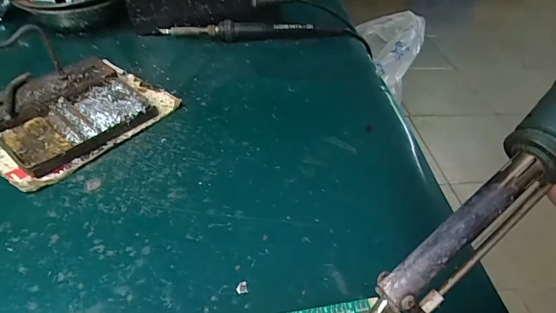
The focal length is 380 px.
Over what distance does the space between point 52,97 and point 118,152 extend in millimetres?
80

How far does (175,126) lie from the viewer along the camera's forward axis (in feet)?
1.099

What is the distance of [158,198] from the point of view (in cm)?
27.4

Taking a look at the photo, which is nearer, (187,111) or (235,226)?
(235,226)

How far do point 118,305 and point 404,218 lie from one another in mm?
194

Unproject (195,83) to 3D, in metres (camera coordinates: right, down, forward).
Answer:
(-0.085, -0.075, 0.387)

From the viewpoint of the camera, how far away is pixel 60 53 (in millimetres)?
425

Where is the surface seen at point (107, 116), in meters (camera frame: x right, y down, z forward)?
(-0.144, -0.034, 0.317)

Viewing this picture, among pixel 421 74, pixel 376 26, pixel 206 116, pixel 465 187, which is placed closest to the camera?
pixel 206 116

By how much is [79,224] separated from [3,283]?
5.2 centimetres

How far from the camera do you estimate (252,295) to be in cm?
22.3

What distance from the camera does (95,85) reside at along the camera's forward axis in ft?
1.138

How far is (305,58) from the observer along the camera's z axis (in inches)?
17.15

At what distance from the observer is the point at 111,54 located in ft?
1.372

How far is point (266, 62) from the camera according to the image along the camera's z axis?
16.81 inches

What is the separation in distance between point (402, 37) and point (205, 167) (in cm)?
72.7

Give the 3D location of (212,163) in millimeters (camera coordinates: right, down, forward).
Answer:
(-53, 5, 303)

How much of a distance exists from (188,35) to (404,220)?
329mm

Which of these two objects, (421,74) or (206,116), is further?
(421,74)

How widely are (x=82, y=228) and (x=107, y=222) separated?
16 millimetres

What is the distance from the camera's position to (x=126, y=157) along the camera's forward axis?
305mm

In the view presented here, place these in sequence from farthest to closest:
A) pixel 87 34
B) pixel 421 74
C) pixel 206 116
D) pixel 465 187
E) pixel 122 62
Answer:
pixel 421 74 → pixel 465 187 → pixel 87 34 → pixel 122 62 → pixel 206 116

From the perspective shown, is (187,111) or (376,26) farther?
(376,26)
